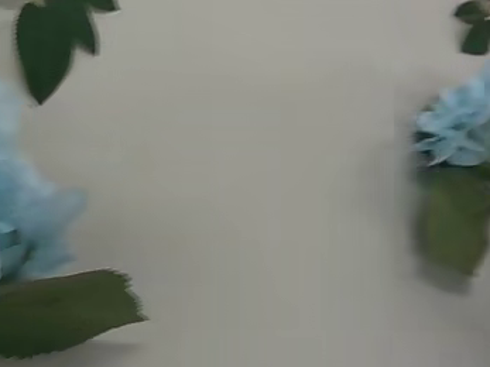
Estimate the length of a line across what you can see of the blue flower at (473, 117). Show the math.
True span: about 7.5 cm
Endpoints: (473, 79), (473, 165)
Span in pixels = 165 - 79 = 86 px
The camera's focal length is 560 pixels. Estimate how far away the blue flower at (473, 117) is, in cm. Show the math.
Depth = focal length * true span / span in pixels = 560 * 7.5 / 86 = 48.8 cm
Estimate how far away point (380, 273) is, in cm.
40.7
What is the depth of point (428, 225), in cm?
44.3
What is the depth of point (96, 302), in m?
0.28
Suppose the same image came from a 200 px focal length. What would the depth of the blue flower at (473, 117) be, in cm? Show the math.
Depth = focal length * true span / span in pixels = 200 * 7.5 / 86 = 17.4 cm
